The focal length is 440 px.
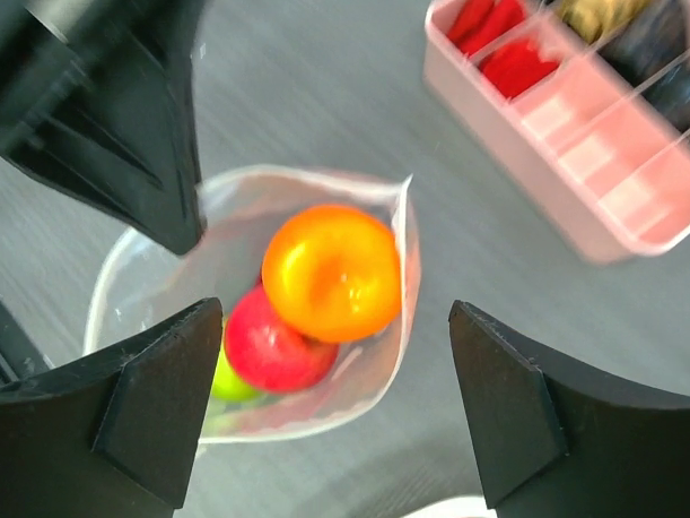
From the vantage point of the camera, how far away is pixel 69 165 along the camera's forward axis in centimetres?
16.3

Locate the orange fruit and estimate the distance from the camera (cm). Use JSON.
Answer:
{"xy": [332, 273], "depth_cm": 24.3}

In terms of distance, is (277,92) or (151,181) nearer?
(151,181)

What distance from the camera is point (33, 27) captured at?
0.122 meters

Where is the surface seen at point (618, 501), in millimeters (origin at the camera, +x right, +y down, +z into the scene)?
(40, 35, 64)

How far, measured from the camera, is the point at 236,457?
0.394 metres

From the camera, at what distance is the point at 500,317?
16.73 inches

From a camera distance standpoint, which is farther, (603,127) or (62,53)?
(603,127)

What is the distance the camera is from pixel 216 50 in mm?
508

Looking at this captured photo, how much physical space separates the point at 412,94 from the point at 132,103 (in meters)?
0.391

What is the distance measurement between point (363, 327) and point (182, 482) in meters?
0.145

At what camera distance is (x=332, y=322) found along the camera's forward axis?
0.247 metres

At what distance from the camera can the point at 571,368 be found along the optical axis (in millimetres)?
89

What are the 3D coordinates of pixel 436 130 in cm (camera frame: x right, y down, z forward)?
(9.9, -13.9, 47.8)

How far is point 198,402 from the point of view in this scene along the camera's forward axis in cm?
12.6

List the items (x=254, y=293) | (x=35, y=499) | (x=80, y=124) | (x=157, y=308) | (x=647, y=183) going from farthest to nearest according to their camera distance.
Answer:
(x=647, y=183)
(x=254, y=293)
(x=157, y=308)
(x=80, y=124)
(x=35, y=499)

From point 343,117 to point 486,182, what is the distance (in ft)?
0.552

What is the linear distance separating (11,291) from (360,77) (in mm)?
428
